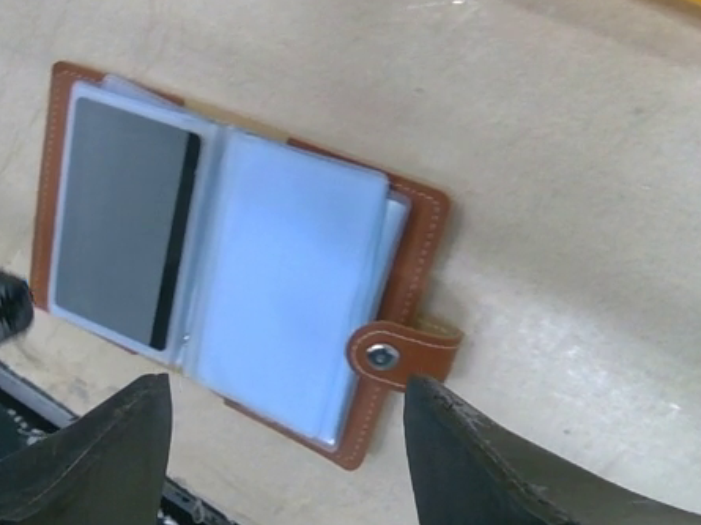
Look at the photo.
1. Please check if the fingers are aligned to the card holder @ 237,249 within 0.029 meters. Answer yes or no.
no
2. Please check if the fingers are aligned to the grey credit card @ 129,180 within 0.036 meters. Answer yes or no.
no
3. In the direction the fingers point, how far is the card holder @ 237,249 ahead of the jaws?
8.6 centimeters
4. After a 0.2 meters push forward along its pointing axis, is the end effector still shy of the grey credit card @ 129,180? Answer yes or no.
no
